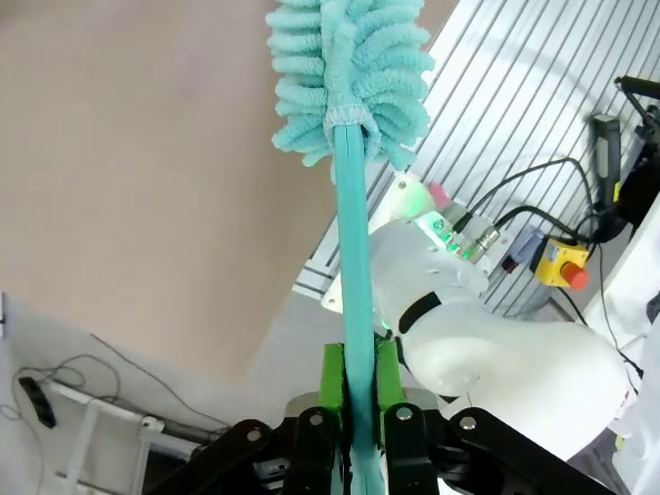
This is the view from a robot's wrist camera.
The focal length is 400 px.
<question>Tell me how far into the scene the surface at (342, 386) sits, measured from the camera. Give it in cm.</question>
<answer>12.1 centimeters.</answer>
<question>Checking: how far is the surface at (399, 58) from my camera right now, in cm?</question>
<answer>13.1 centimeters.</answer>
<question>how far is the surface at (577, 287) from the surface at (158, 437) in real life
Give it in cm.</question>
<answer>172.5 centimeters.</answer>
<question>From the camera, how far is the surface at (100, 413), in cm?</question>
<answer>158.9 centimeters.</answer>
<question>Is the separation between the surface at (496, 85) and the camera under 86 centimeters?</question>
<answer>Yes.</answer>
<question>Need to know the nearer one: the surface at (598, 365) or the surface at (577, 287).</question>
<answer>The surface at (598, 365).</answer>
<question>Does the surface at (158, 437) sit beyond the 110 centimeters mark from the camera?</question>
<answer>Yes.</answer>
